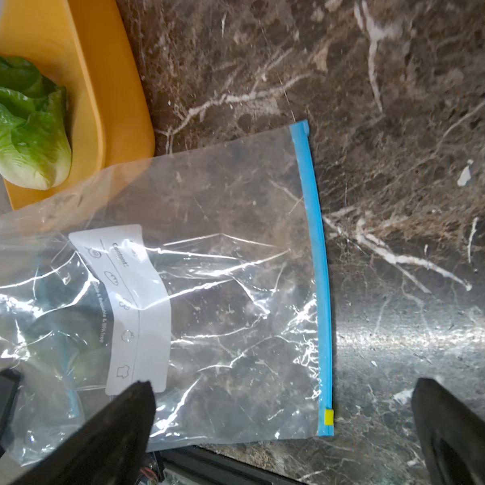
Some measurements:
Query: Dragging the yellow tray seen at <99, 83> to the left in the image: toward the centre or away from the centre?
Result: away from the centre
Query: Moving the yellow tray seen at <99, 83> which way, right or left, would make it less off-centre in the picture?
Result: right
